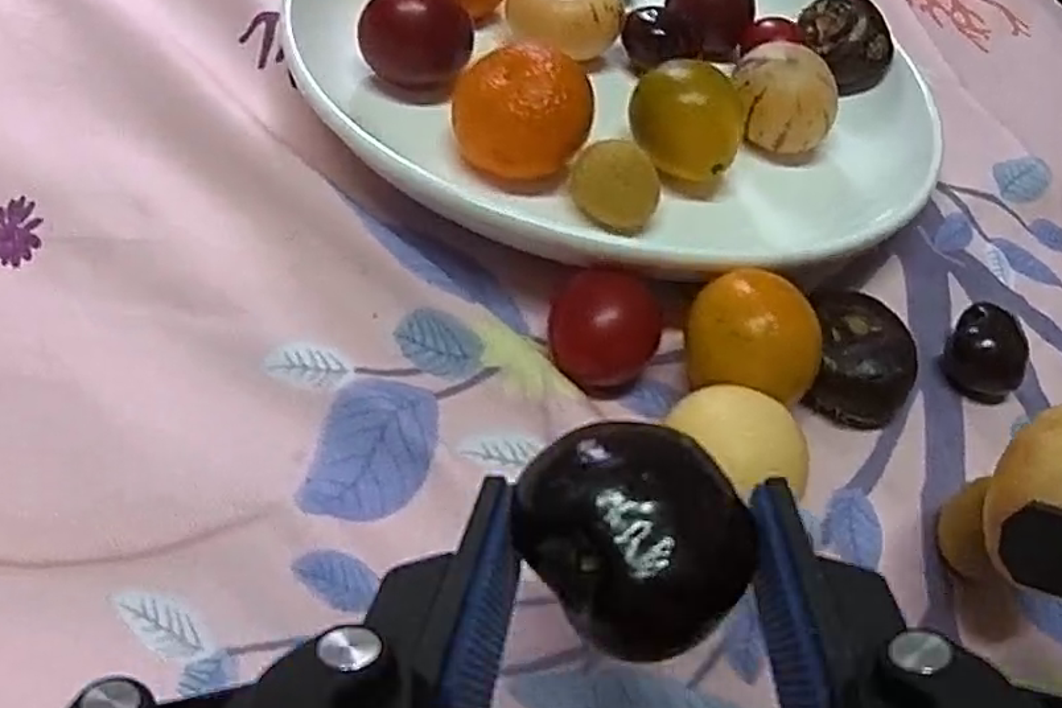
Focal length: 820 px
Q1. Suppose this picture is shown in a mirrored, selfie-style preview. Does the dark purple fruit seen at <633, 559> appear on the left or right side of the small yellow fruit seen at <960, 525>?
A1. right

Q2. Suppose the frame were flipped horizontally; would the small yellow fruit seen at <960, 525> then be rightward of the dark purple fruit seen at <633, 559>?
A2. no

